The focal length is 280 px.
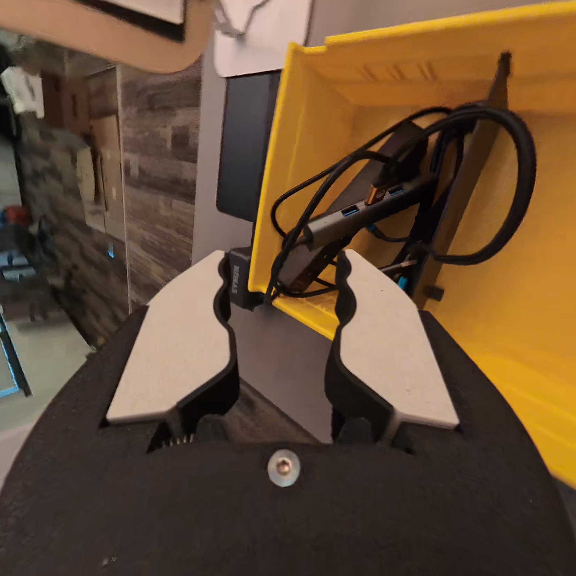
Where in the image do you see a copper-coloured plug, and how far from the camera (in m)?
(378, 192), 0.196 m

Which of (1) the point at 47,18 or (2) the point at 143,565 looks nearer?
(2) the point at 143,565

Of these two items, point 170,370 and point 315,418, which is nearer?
point 170,370

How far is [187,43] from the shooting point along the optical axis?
8.79 inches

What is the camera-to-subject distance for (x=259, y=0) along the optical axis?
31.9 centimetres

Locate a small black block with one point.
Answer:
[241,281]

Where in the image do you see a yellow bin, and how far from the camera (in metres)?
(495, 335), 0.244 metres

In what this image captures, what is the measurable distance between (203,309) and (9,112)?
7006mm

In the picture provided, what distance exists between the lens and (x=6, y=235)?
407.5 centimetres

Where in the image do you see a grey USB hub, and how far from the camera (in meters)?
(347, 217), 0.198 meters

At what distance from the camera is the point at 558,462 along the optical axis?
15.8 centimetres

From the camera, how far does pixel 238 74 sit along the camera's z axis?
37.1 cm

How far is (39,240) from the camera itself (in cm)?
442.9

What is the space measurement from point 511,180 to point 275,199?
192 millimetres

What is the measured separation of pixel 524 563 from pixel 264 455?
4.0 cm

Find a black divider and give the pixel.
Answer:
(473, 169)

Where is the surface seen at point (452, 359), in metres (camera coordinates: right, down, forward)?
(0.044, 0.019, 0.076)

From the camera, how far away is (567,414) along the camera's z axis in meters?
0.188

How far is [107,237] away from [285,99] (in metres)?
3.234

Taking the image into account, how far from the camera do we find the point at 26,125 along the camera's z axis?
4.404 m

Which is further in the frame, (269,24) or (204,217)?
(204,217)

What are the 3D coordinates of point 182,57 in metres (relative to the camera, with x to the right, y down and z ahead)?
(-0.090, -0.196, 0.226)
